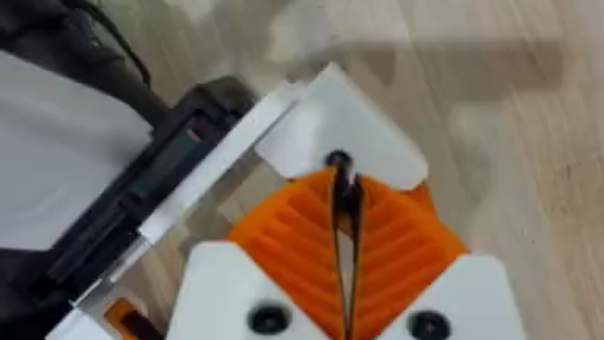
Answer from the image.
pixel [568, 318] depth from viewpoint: 0.387 m
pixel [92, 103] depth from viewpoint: 0.175 m
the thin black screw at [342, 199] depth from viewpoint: 0.192 m
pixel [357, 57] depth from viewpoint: 0.369 m
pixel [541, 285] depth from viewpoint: 0.385 m
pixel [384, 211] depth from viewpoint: 0.176 m
